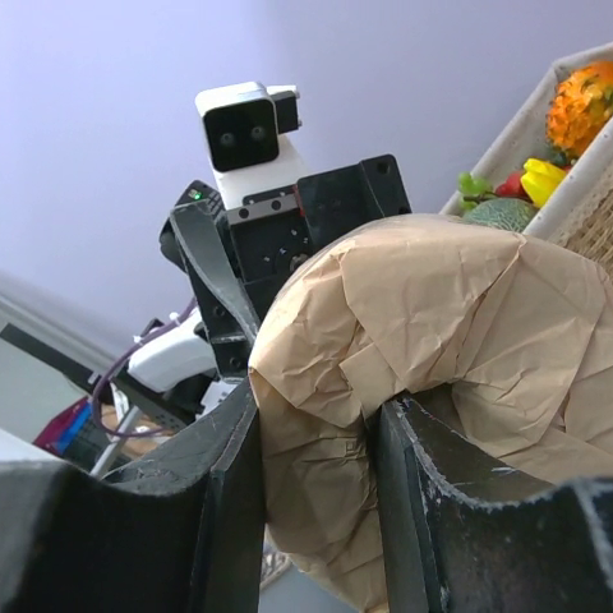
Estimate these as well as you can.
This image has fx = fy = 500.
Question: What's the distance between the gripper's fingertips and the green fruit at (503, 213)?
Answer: Roughly 44.2 centimeters.

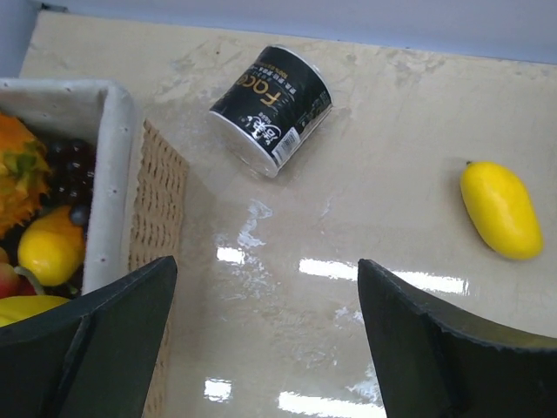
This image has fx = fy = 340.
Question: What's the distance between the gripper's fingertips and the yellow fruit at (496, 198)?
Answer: Roughly 31.6 centimeters.

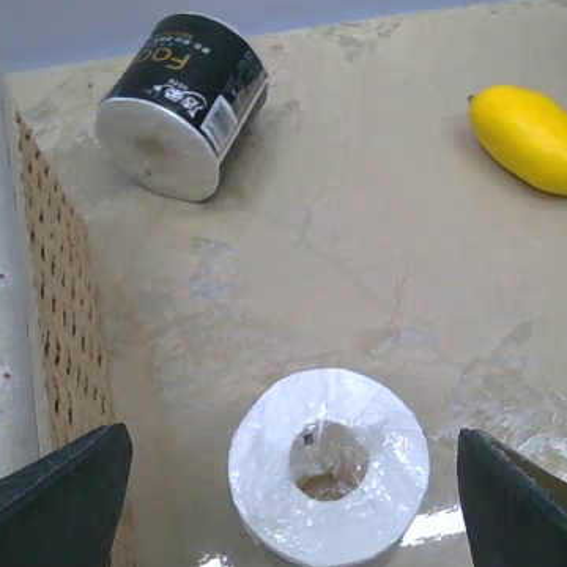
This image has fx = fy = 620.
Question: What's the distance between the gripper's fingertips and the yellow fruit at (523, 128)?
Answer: Roughly 40.7 centimeters.

